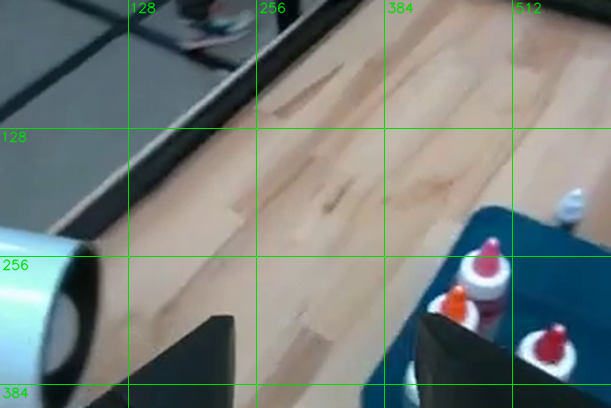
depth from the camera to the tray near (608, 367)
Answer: roughly 41.1 centimeters
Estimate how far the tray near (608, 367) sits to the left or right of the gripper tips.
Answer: 21.7 centimeters to the right
